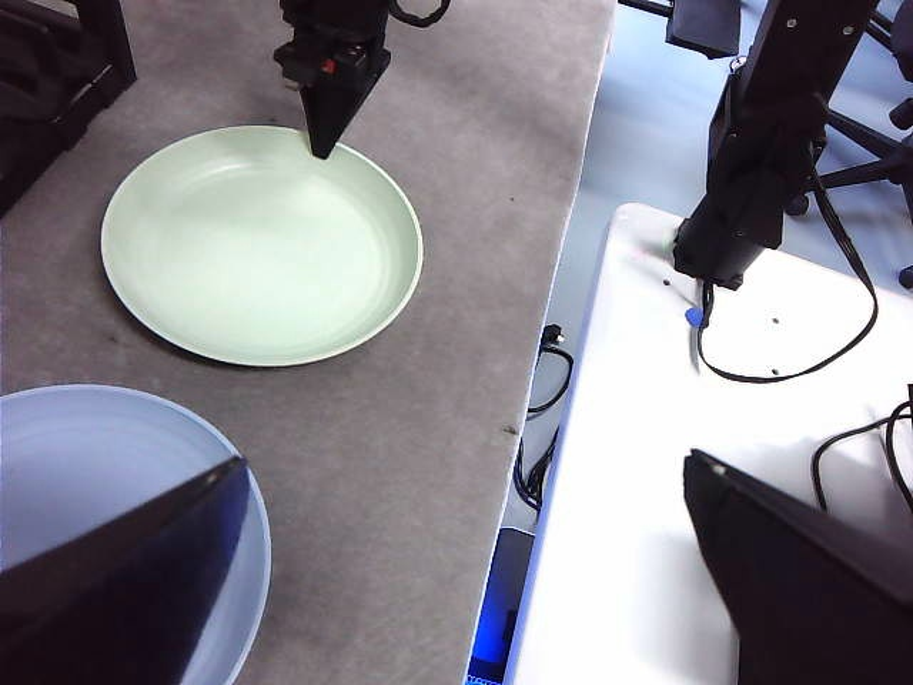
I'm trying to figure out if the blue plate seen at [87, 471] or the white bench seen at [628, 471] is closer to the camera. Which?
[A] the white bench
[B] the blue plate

B

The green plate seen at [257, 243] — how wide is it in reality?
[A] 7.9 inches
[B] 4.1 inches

A

